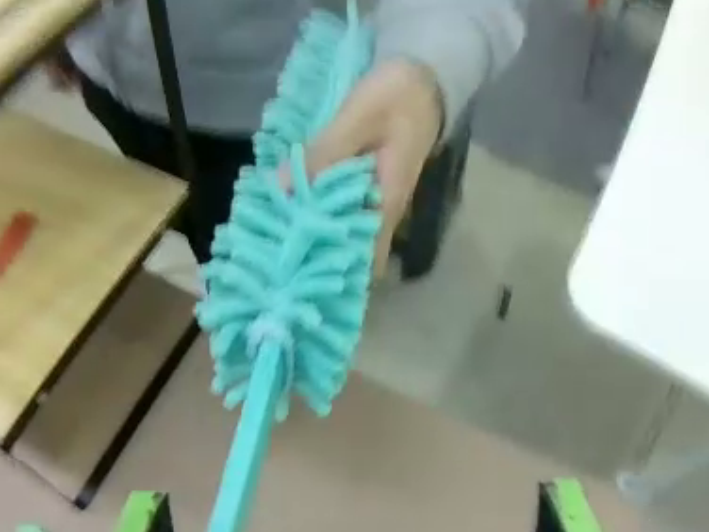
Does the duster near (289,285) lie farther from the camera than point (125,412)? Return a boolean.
False
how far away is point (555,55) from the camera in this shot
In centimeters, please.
About 207.4 centimeters.
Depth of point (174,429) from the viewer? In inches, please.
About 19.7 inches.
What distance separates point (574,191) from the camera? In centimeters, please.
About 176.8 centimeters.
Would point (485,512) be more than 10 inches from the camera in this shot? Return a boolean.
True
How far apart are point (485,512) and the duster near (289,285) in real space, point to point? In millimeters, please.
About 291 millimeters.
